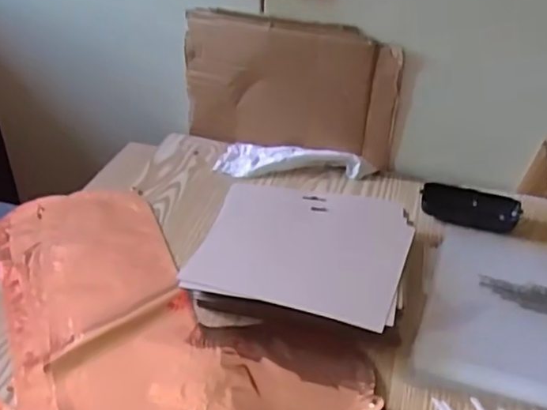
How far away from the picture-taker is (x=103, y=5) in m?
1.143

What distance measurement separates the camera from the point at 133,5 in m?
1.182

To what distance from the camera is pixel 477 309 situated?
0.574m

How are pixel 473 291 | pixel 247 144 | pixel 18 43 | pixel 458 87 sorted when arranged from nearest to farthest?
pixel 473 291 < pixel 458 87 < pixel 247 144 < pixel 18 43

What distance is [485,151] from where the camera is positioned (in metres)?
0.789

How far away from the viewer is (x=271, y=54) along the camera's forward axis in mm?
772

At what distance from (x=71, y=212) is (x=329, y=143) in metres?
0.347

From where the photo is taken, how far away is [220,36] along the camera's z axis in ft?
2.578

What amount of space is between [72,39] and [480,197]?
0.801 m

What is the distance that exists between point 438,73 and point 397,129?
0.278 feet

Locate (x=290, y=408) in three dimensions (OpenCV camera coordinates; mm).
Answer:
(13, 162, 478)

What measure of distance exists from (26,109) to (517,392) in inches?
36.66

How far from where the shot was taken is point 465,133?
2.566ft

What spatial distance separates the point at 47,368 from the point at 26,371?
19 mm

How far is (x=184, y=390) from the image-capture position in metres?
0.487

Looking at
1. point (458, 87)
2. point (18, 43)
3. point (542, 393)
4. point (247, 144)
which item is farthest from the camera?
point (18, 43)

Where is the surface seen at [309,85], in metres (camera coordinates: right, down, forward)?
(0.047, -0.156, 0.785)

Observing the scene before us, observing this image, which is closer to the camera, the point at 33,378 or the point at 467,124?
the point at 33,378

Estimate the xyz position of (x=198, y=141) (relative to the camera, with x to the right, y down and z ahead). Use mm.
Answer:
(-107, -91, 862)

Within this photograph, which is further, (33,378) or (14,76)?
(14,76)

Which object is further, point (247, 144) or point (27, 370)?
point (247, 144)

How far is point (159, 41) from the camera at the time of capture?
1.243 metres

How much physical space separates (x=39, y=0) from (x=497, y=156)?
0.803 m
